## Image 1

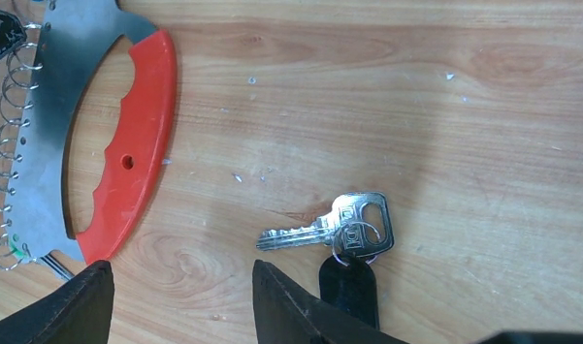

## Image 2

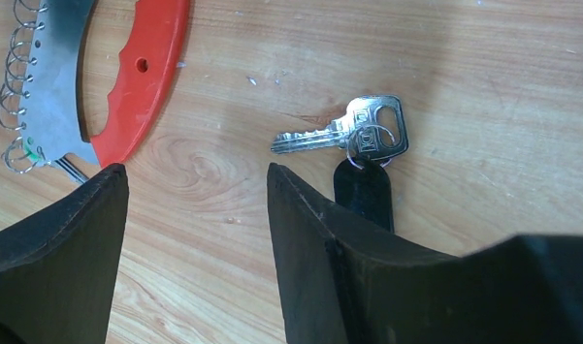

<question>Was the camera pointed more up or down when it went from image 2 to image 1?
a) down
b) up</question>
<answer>b) up</answer>
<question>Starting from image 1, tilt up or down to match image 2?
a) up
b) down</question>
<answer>b) down</answer>
